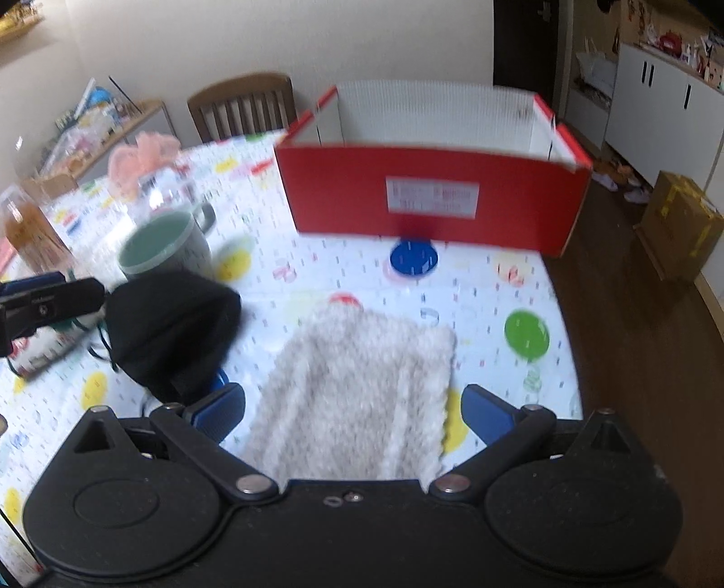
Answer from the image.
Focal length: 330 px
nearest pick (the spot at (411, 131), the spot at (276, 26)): spot at (411, 131)
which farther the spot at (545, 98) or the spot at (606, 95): spot at (545, 98)
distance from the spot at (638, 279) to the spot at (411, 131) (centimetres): 144.1
